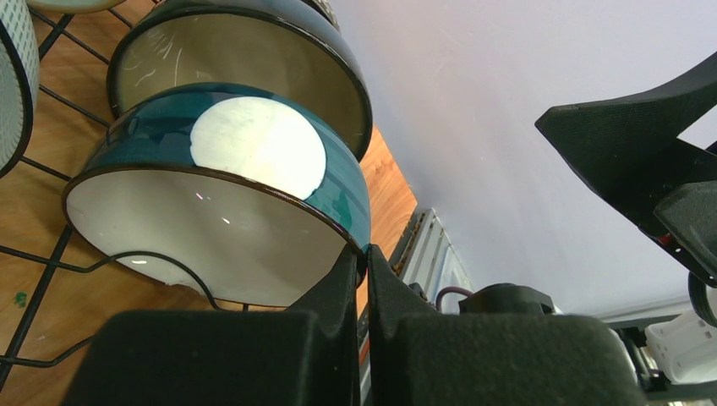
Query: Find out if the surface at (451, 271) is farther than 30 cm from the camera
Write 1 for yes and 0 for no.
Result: 1
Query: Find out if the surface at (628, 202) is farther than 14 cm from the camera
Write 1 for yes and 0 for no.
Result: 1
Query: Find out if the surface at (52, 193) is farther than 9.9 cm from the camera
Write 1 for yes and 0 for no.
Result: 1
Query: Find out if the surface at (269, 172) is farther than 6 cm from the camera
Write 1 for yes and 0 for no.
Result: 1
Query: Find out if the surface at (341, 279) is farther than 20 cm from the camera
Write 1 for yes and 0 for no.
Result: 0
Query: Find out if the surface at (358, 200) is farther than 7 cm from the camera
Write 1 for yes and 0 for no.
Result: 1
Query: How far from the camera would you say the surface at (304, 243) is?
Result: 17.2 cm.
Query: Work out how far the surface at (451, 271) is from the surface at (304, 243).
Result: 47.0 cm.
